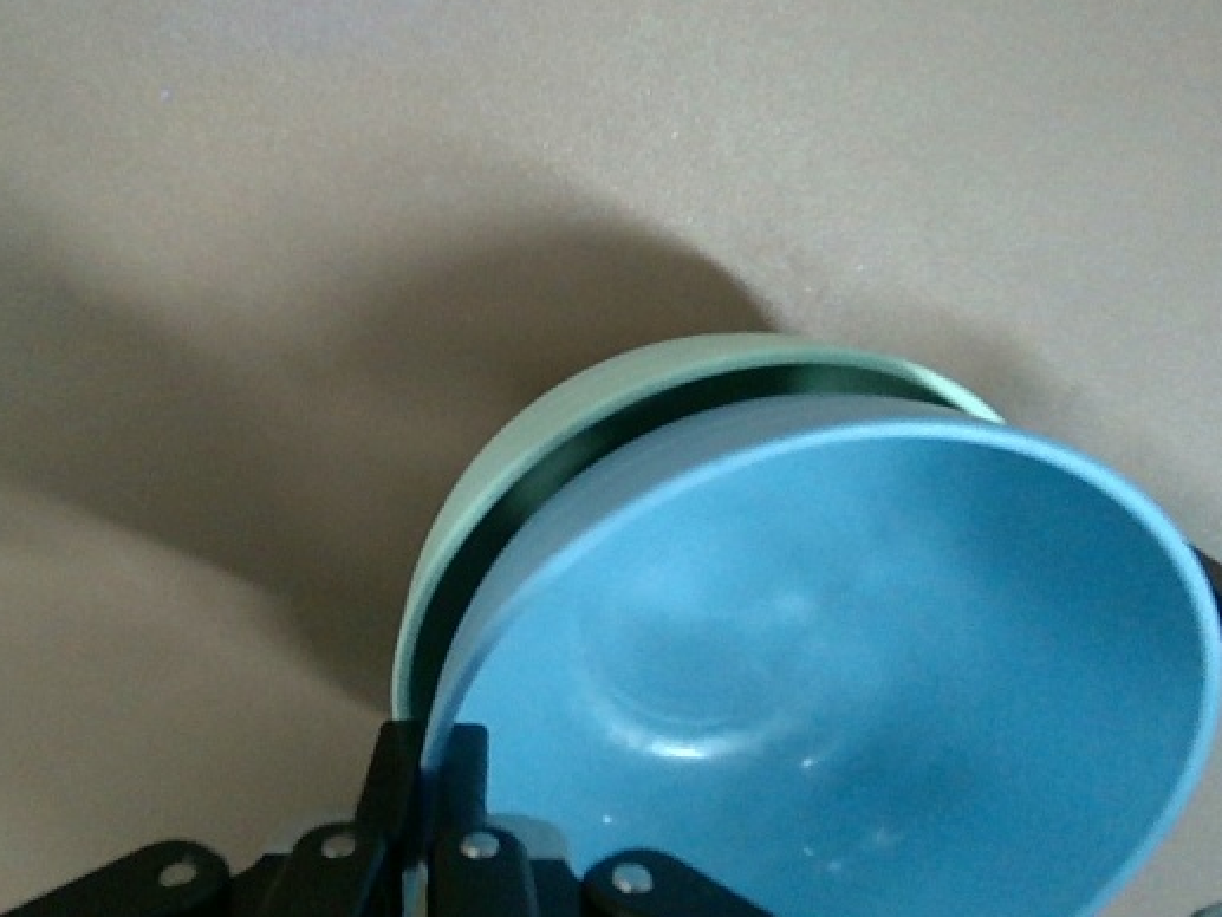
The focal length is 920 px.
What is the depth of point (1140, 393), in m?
0.23
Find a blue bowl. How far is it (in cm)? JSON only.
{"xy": [873, 655], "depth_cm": 19.3}
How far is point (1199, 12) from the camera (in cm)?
19.0
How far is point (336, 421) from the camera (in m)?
0.20
